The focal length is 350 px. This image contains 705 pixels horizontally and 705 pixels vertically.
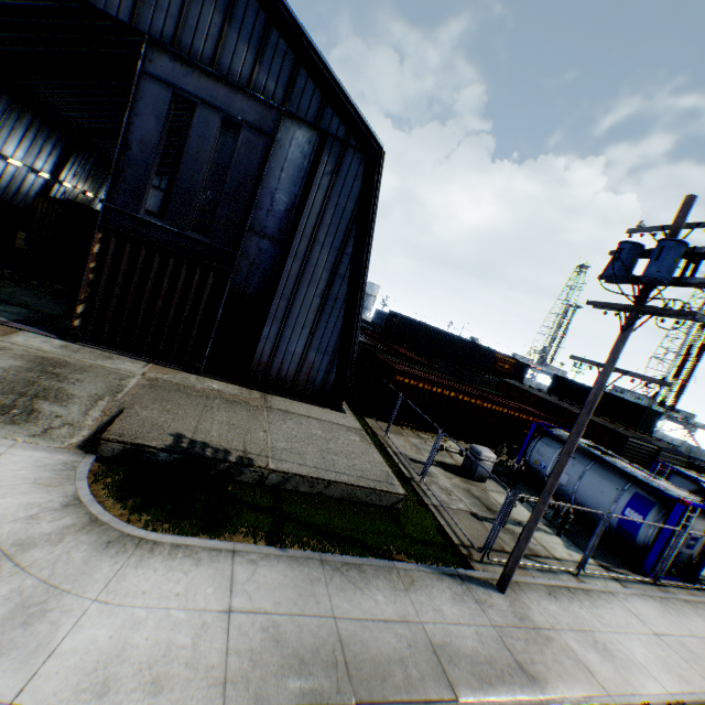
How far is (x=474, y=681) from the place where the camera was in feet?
20.1

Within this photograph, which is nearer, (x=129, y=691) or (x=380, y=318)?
(x=129, y=691)

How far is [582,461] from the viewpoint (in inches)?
623

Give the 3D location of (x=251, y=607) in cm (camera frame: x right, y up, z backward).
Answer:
(-170, -430, -595)

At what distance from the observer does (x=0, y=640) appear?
14.2 ft

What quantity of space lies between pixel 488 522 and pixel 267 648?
9052 millimetres

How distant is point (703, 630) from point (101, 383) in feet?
63.2

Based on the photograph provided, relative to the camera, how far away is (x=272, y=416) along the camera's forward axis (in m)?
12.8

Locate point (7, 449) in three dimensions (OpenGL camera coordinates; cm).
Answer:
(-721, -203, -736)

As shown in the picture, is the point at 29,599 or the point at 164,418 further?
the point at 164,418

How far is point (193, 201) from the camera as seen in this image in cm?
1280

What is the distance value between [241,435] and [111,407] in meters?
3.55

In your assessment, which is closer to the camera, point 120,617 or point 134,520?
point 120,617

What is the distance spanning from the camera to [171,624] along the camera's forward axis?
17.2 feet

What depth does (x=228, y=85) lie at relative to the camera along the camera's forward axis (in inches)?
484

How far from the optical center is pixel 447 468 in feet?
51.4

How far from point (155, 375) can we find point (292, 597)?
30.6 feet

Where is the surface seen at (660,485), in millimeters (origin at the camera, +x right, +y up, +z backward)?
(11846, -5107, -13562)

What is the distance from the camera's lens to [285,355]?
15203mm

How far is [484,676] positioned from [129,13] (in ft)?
64.9

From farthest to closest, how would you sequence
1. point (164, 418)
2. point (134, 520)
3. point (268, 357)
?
point (268, 357) → point (164, 418) → point (134, 520)

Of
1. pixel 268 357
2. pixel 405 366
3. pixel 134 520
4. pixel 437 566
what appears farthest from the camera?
pixel 405 366

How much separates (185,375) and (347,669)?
11.1 meters
